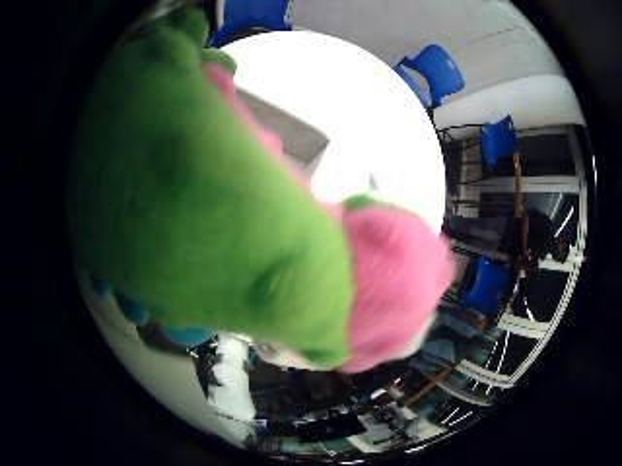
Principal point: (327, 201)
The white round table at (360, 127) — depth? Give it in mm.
about 379 mm

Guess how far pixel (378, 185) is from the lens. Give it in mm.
about 399 mm

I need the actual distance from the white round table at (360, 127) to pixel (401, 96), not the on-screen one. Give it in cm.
about 28.1 cm

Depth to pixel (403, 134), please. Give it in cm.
about 44.2 cm

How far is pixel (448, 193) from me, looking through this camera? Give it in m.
about 1.754 m

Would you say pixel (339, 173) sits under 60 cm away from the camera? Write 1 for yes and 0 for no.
1

